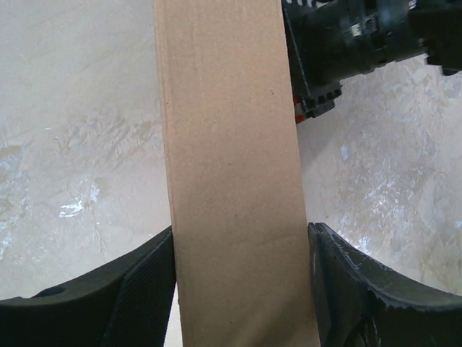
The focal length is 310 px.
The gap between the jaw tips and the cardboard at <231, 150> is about 40mm.
